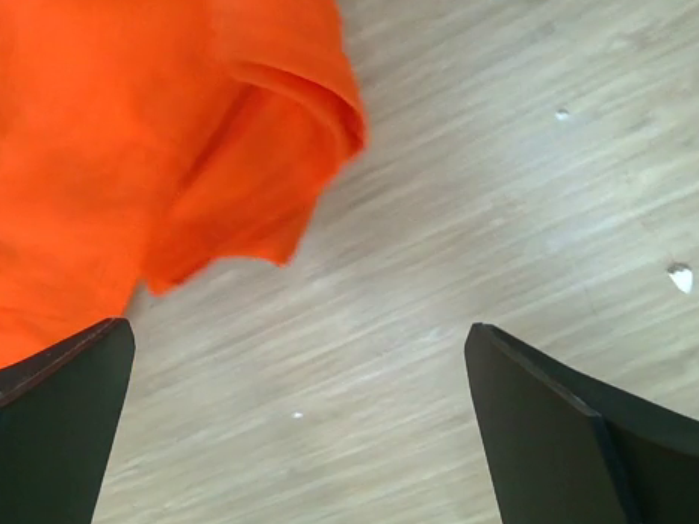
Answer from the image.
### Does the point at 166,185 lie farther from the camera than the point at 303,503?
No.

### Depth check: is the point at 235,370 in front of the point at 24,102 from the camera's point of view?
No.

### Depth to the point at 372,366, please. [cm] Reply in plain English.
28.5 cm, roughly.

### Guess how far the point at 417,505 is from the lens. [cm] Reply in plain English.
30.4 cm or so.

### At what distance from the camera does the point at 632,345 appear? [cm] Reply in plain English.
Looks like 27.5 cm.

